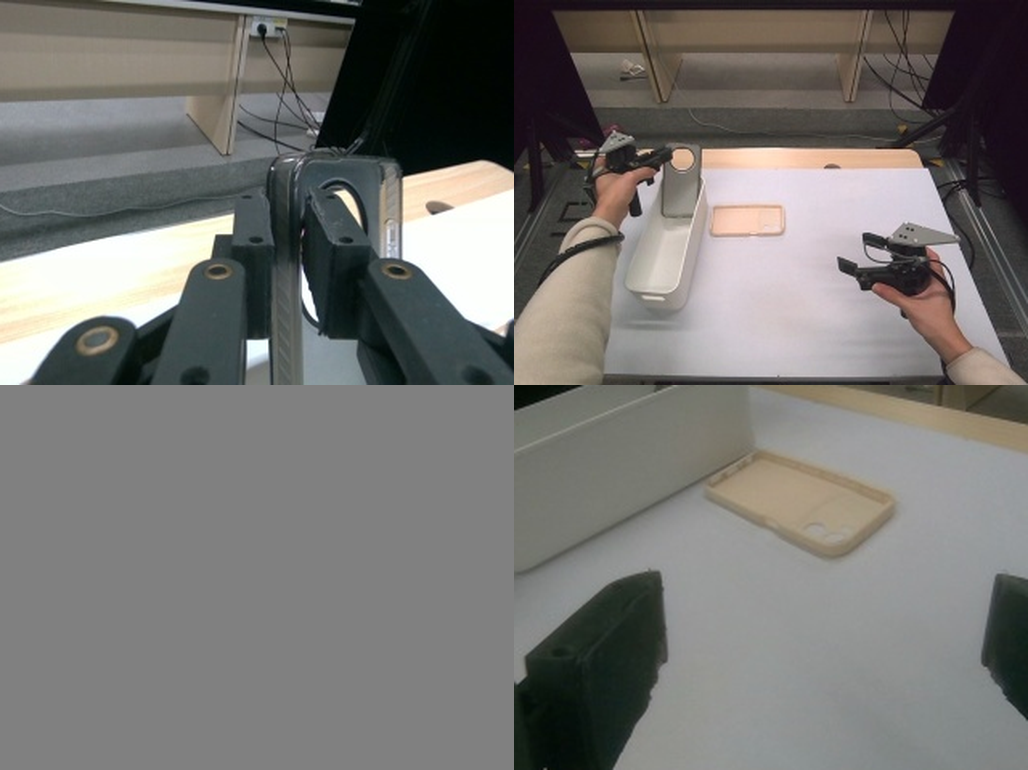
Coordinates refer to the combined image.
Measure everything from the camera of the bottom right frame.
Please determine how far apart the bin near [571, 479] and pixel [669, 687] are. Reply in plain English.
I'd say 19.2 centimetres.
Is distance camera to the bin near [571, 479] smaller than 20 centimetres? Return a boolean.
false
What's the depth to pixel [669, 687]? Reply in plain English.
25.4 centimetres from the camera.
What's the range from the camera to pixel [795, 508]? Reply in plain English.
Approximately 36.0 centimetres.
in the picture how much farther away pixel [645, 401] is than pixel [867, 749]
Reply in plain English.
Estimated 13.6 centimetres.
